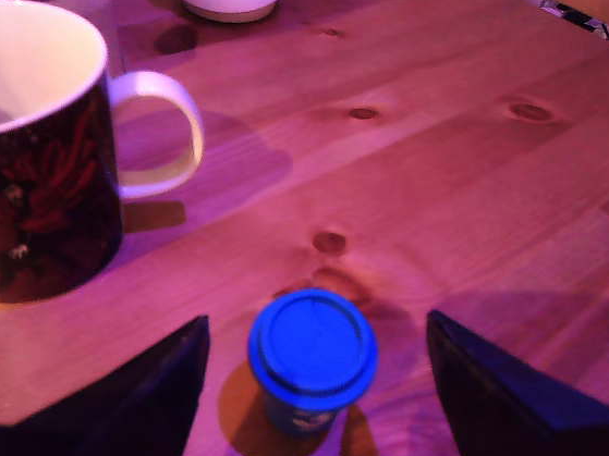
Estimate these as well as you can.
Prompt: Tell me the distance from the viewpoint to the capsule. Roughly is fine.
Response: The camera sees the capsule at a depth of 0.13 m.

Prompt: Length of the straight line joining the cup at (21, 156) and point (313, 380)? Roughly is fine.
Response: Measured point to point, the cup at (21, 156) and point (313, 380) are 0.10 m apart.

